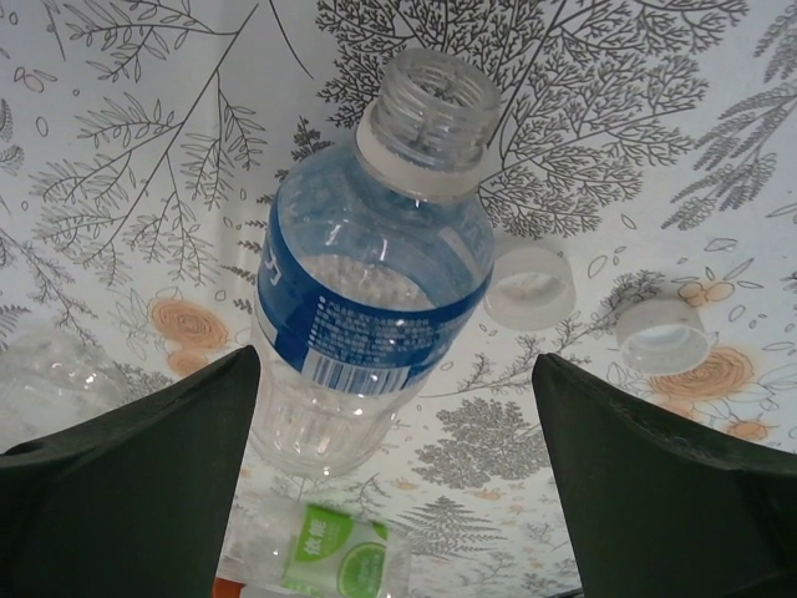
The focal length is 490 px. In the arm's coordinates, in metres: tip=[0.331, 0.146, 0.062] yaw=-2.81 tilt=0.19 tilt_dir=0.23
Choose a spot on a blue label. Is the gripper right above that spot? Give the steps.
Blue label: pixel (355, 348)
Going straight down, the gripper lands at: (395, 360)
Gap right in the image ≈ -0.008 m
Gap up in the image ≈ 0.020 m
Image right, in the arm's axes = (cos(yaw), sin(yaw)) = (cos(-2.81), sin(-2.81)) = (-0.946, -0.326)
Image up, in the arm's axes = (-sin(yaw), cos(yaw)) = (0.326, -0.946)
Move = gap right × image right + gap up × image up = -0.008 × (-0.946, -0.326) + 0.020 × (0.326, -0.946) = (0.014, -0.016) m
Target = tip + move = (0.331, 0.146) + (0.014, -0.016) = (0.345, 0.130) m
Length of the move = √(0.014² + (-0.016)²) = 0.021 m
Lined up (within 0.02 m)? 0.021 ≥ 0.02, so no
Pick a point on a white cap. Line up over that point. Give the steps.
White cap: pixel (663, 341)
Going straight down, the gripper lands at: (395, 360)
Gap right in the image ≈ 0.094 m
Gap up in the image ≈ -0.024 m, after correcting for the viewing angle (in raw pixels, the point is above the landing spot)
Image right, in the arm's axes = (cos(yaw), sin(yaw)) = (cos(-2.81), sin(-2.81)) = (-0.946, -0.326)
Image up, in the arm's axes = (-sin(yaw), cos(yaw)) = (0.326, -0.946)
Move = gap right × image right + gap up × image up = 0.094 × (-0.946, -0.326) + (-0.024) × (0.326, -0.946) = (-0.097, -0.008) m
Target = tip + move = (0.331, 0.146) + (-0.097, -0.008) = (0.234, 0.138) m
Length of the move = √((-0.097)² + (-0.008)²) = 0.097 m
Lined up already (within 0.02 m)? 0.097 ≥ 0.02, so no
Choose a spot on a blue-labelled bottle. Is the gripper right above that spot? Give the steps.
Blue-labelled bottle: pixel (377, 262)
Going straight down, the gripper lands at: (395, 360)
Gap right in the image ≈ -0.003 m
Gap up in the image ≈ 0.043 m
Image right, in the arm's axes = (cos(yaw), sin(yaw)) = (cos(-2.81), sin(-2.81)) = (-0.946, -0.326)
Image up, in the arm's axes = (-sin(yaw), cos(yaw)) = (0.326, -0.946)
Move = gap right × image right + gap up × image up = -0.003 × (-0.946, -0.326) + 0.043 × (0.326, -0.946) = (0.017, -0.040) m
Target = tip + move = (0.331, 0.146) + (0.017, -0.040) = (0.348, 0.106) m
Length of the move = √(0.017² + (-0.040)²) = 0.043 m
Lined up (within 0.02 m)? 0.043 ≥ 0.02, so no
